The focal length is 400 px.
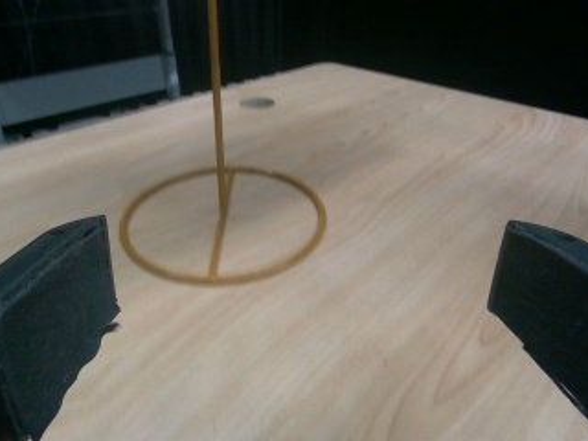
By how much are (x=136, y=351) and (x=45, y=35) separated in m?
1.803

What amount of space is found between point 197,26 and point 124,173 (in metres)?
2.200

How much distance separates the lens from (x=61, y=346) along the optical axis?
0.219 feet

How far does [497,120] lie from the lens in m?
0.511

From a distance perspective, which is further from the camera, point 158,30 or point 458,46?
point 158,30

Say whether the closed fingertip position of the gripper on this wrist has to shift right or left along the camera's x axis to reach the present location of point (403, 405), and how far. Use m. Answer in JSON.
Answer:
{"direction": "right", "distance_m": 0.050}

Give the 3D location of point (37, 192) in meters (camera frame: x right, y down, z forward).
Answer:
(-0.231, -0.026, 0.342)

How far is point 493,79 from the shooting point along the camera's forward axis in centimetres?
117.8

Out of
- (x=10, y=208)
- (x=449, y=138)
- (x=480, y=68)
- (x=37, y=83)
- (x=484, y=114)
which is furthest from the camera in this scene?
(x=37, y=83)

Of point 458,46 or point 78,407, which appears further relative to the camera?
point 458,46

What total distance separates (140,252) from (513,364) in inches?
9.29

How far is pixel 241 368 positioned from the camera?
203mm

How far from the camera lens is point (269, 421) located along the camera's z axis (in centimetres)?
18.0

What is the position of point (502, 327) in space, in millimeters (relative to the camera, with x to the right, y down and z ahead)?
(117, 60, 232)

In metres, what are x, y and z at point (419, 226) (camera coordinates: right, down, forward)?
(0.096, 0.005, 0.313)

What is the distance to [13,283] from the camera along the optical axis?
0.189ft

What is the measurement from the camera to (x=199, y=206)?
0.330m

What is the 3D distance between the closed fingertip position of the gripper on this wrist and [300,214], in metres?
0.208

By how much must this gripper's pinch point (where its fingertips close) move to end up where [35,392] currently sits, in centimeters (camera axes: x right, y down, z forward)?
(-4.2, 2.0, -5.4)

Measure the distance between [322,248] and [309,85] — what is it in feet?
1.349

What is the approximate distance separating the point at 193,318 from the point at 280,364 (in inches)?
2.32

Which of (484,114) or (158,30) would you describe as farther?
(158,30)

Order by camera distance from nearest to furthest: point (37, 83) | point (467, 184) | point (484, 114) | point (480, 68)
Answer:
point (467, 184), point (484, 114), point (480, 68), point (37, 83)

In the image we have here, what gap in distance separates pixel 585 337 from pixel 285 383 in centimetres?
14.9

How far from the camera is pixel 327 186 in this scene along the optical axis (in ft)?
1.189

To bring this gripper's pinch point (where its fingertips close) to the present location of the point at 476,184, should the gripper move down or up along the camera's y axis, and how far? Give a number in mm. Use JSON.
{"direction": "up", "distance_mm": 40}

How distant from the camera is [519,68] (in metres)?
1.110
